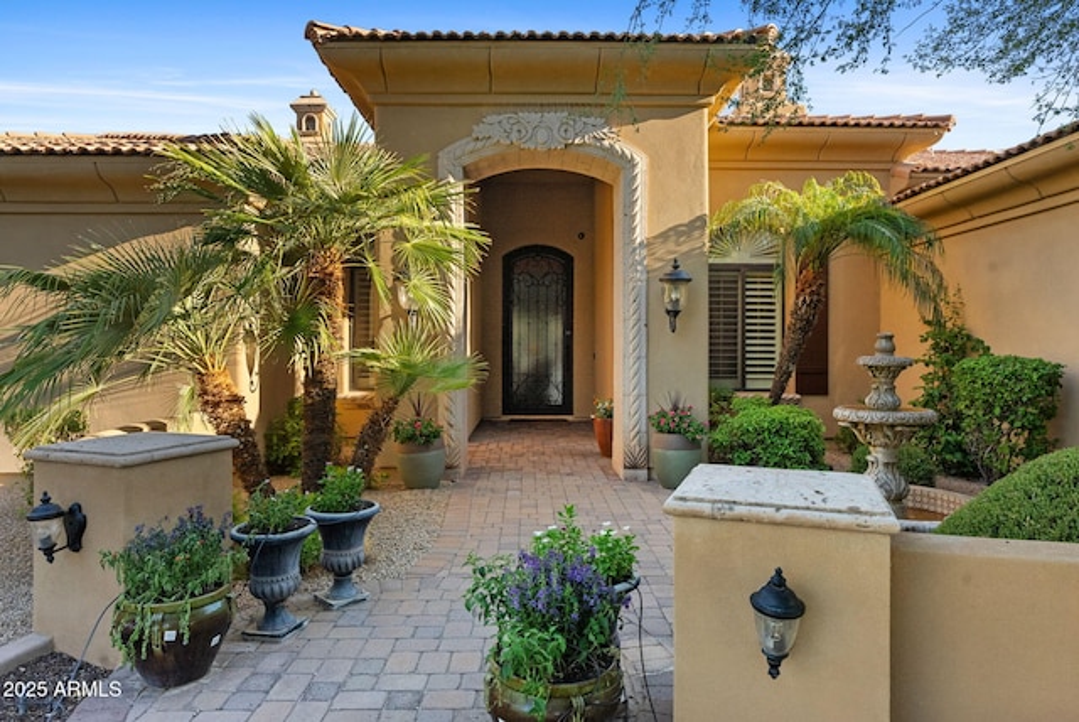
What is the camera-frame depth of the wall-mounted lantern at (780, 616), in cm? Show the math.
Edges: (779, 567), (772, 679)
Real span parallel to the image plane ≈ 36.2 cm
Span in the image = sqrt((779 - 772)^2 + (679 - 567)^2) = 112 px
Focal length ≈ 610 px
Distance from the camera = focal length * real span / span in the image = 610 * 36.2 / 112 = 197.2 cm
